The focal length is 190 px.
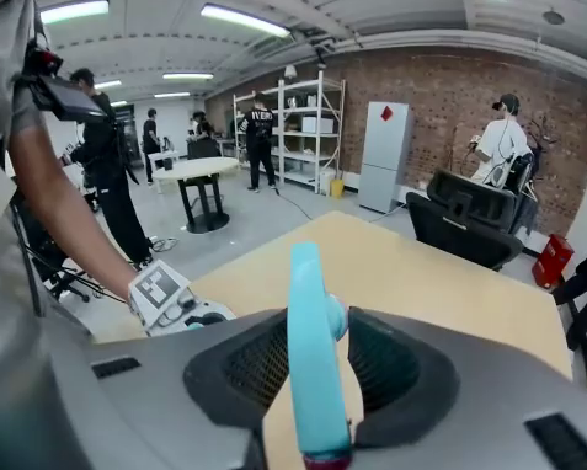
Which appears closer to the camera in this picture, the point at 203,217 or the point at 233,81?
the point at 203,217

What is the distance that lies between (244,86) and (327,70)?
3.07m

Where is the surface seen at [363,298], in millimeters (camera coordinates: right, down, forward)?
(179, 169, 457)

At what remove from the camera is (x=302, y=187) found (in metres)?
3.58

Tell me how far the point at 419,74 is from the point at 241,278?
3.23 m

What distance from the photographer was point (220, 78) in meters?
4.62

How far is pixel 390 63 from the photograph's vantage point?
1.89 m

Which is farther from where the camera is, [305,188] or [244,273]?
[305,188]

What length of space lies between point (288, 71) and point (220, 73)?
3190 millimetres

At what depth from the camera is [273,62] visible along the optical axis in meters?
3.18

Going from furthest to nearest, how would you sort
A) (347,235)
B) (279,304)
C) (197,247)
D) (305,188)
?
(305,188) > (197,247) > (347,235) > (279,304)

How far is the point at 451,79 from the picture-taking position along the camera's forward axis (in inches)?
56.30

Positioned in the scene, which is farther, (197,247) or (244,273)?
(197,247)

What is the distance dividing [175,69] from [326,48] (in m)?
4.12

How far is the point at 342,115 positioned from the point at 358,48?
1.16 metres

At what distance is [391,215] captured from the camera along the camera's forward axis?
8.225 ft

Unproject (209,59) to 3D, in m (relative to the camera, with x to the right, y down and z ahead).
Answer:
(-2.201, -4.118, 3.297)

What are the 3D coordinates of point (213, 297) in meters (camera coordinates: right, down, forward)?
(-0.210, 0.162, 0.472)

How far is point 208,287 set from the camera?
49.8 cm

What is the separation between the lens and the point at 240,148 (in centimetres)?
489.3

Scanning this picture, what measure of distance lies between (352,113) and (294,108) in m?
1.03

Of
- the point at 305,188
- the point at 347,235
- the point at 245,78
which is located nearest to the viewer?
the point at 347,235

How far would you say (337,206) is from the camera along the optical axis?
286.6cm
